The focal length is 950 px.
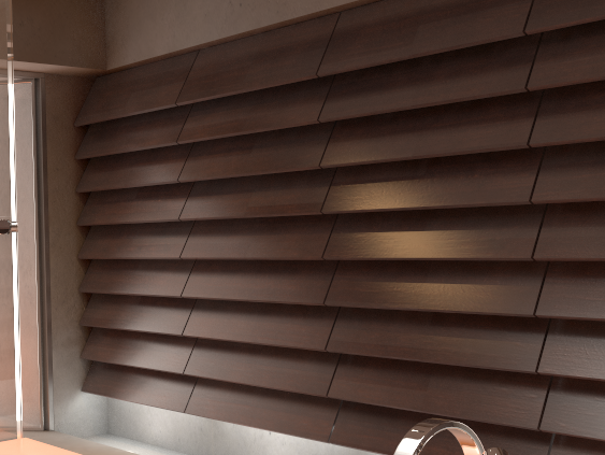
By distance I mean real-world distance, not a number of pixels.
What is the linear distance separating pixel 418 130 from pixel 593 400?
1.16 m

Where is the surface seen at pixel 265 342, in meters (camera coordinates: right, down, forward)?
(-0.16, 0.51, 4.22)

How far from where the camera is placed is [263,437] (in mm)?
4507

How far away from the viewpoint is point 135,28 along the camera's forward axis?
5031 millimetres

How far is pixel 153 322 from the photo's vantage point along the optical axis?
4877 mm

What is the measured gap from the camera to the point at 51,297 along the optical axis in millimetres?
5250

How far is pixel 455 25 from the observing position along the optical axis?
3510mm

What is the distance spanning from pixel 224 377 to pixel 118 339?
99 centimetres

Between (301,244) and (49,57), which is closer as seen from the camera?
(301,244)

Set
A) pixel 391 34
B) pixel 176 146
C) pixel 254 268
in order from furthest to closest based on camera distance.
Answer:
pixel 176 146 → pixel 254 268 → pixel 391 34

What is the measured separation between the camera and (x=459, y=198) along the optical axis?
3470 millimetres

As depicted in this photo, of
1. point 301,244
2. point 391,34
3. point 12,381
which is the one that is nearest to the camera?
point 12,381

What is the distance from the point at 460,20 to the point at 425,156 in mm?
506

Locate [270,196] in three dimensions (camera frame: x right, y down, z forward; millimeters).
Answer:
(-145, -139, 4245)

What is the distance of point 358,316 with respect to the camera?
392 cm

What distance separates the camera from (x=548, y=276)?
129 inches

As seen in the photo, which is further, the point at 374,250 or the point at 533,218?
the point at 374,250

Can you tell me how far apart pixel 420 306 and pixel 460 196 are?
44 centimetres

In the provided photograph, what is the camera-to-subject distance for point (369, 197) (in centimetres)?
380

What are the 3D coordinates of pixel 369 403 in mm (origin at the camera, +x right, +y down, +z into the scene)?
(260, 695, 3803)

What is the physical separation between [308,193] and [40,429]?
228 centimetres

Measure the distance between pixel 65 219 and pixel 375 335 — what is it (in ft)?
7.46

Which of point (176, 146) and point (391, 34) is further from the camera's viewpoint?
point (176, 146)
